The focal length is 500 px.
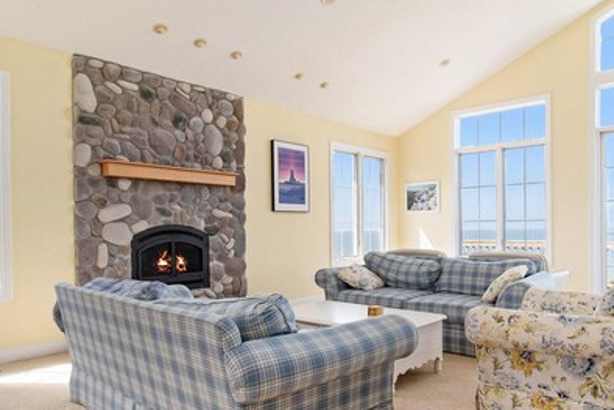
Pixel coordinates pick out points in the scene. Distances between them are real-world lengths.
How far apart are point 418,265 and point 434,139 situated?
3.34m

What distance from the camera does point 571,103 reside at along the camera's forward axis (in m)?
6.27

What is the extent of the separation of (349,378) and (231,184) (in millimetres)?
3890

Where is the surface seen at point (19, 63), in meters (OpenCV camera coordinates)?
(-2.35, -1.15, 4.53)

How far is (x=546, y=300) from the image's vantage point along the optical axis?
2.93 meters

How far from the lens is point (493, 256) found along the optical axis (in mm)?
4810

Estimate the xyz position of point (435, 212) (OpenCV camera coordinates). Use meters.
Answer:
(2.04, 0.13, 7.64)

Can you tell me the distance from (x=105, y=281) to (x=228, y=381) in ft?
4.63

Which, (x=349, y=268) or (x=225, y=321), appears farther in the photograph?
(x=349, y=268)

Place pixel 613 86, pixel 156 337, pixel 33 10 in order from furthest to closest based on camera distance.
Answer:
pixel 613 86 → pixel 33 10 → pixel 156 337

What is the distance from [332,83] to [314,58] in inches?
23.8

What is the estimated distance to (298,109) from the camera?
21.6 feet

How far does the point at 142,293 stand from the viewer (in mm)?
2472

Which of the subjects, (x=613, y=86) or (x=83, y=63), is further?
(x=613, y=86)

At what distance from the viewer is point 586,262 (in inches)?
236

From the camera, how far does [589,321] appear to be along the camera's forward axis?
6.89 feet

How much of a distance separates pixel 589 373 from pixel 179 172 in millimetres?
4194

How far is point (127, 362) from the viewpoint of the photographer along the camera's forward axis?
2495 millimetres

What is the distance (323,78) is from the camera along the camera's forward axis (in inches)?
239

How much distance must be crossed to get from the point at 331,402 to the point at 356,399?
0.16 m

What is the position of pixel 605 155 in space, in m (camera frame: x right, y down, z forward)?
(3.86, -0.65, 6.08)

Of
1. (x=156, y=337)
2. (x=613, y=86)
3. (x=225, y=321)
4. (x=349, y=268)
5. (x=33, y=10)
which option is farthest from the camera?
(x=613, y=86)
